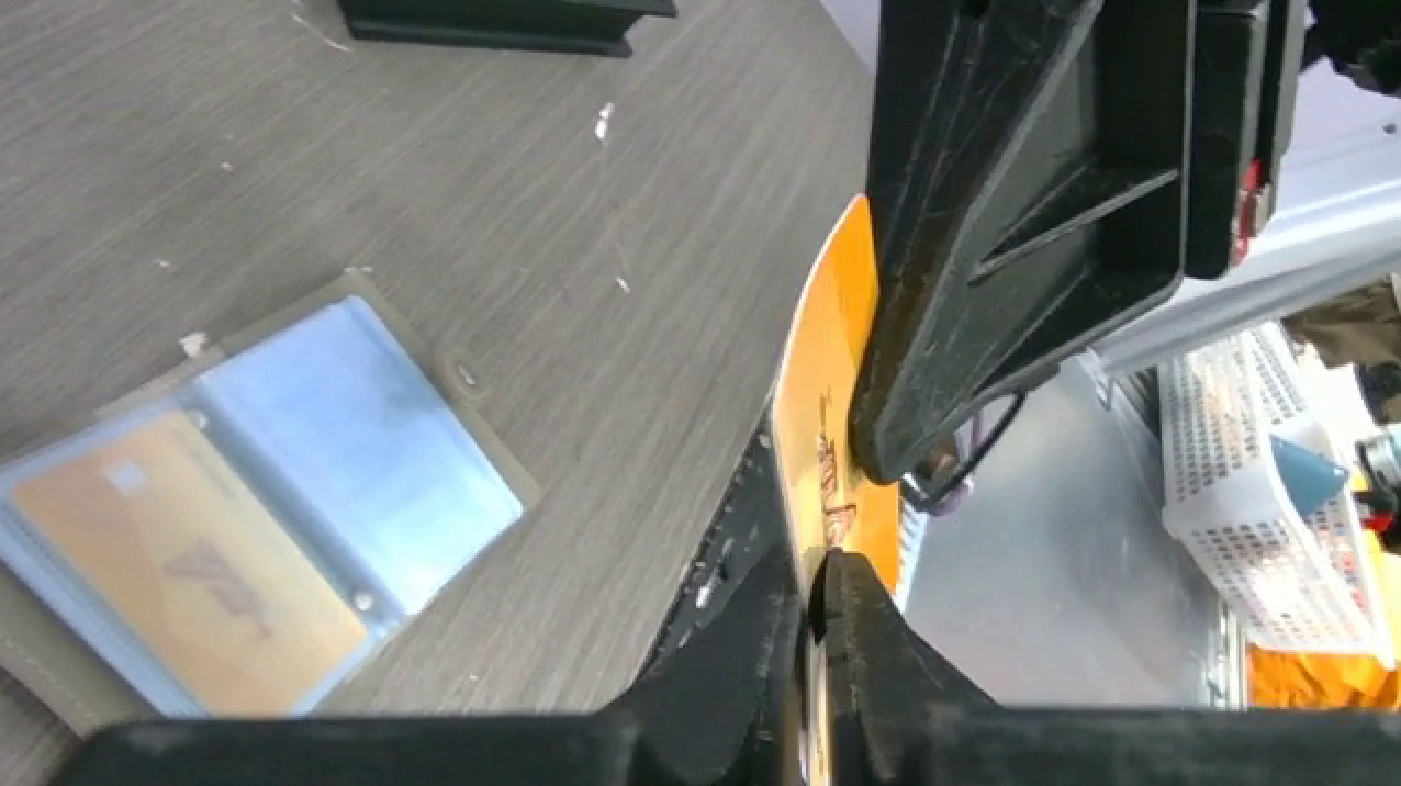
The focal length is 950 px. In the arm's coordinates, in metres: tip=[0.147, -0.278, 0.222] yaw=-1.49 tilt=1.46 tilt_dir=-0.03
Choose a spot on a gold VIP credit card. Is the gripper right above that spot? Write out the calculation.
Gold VIP credit card: at (150, 514)
Spot straight below the gripper: (292, 765)
Error right in the picture ~ -0.060 m
Error up in the picture ~ 0.052 m
Picture right, in the arm's axes = (cos(yaw), sin(yaw)) = (cos(-1.49), sin(-1.49)) = (0.081, -0.997)
Picture up, in the arm's axes = (-sin(yaw), cos(yaw)) = (0.997, 0.081)
Move = error right * picture right + error up * picture up = -0.060 * (0.081, -0.997) + 0.052 * (0.997, 0.081) = (0.047, 0.064) m
Target = tip + move = (0.147, -0.278) + (0.047, 0.064) = (0.194, -0.214) m
Distance to move = sqrt(0.047**2 + 0.064**2) = 0.079 m
Lined up (within 0.02 m)? 0.079 >= 0.02, so no
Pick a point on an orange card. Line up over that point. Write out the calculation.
Orange card: at (842, 508)
Spot straight below the gripper: (292, 765)
Error right in the picture ~ -0.003 m
Error up in the picture ~ 0.005 m
Picture right, in the arm's axes = (cos(yaw), sin(yaw)) = (cos(-1.49), sin(-1.49)) = (0.081, -0.997)
Picture up, in the arm's axes = (-sin(yaw), cos(yaw)) = (0.997, 0.081)
Move = error right * picture right + error up * picture up = -0.003 * (0.081, -0.997) + 0.005 * (0.997, 0.081) = (0.005, 0.003) m
Target = tip + move = (0.147, -0.278) + (0.005, 0.003) = (0.152, -0.275) m
Distance to move = sqrt(0.005**2 + 0.003**2) = 0.006 m
Lined up to begin with (within 0.02 m)? 0.006 < 0.02, so yes
